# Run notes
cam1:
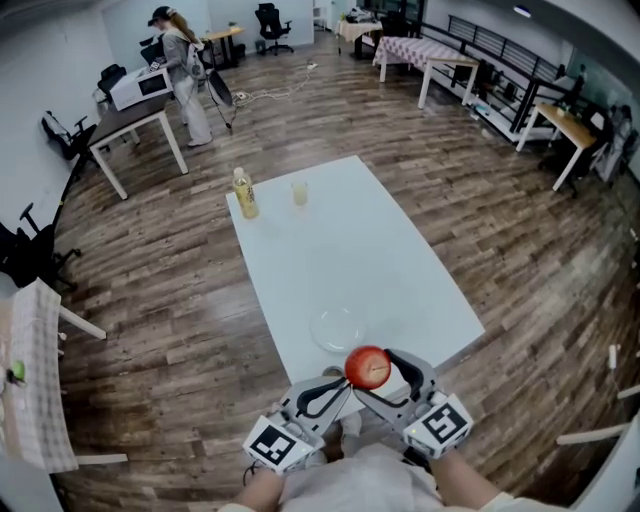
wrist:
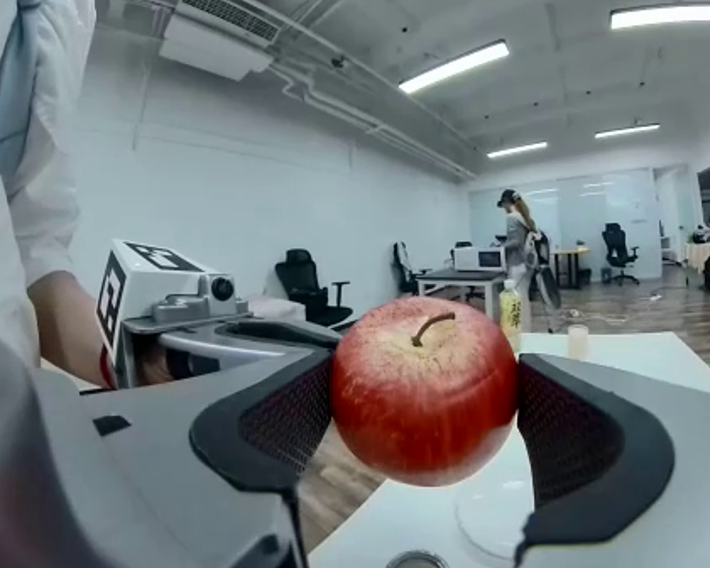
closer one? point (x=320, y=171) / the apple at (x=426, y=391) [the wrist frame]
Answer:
The apple at (x=426, y=391)
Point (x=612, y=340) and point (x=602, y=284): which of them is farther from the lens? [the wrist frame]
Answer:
Point (x=602, y=284)
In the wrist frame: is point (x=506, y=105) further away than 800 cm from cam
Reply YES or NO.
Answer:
NO
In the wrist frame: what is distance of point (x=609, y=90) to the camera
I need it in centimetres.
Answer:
201 cm
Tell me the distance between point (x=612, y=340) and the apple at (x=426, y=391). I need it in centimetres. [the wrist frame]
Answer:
84 cm
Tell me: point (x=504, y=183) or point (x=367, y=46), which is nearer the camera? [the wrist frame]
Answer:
Point (x=367, y=46)
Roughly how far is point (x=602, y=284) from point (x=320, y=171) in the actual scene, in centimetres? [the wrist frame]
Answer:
513 cm
